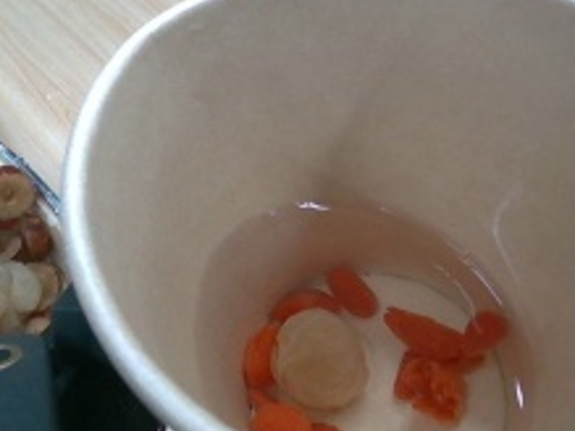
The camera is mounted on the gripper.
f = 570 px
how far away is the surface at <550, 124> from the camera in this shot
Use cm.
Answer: 10.0 cm.
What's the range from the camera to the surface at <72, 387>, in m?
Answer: 0.072 m.
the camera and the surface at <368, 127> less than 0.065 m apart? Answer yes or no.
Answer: No.
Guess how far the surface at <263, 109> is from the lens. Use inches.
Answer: 4.4 in.
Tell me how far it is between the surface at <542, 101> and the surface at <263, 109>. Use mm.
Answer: 52 mm.
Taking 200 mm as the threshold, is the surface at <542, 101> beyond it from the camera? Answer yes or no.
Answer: No.
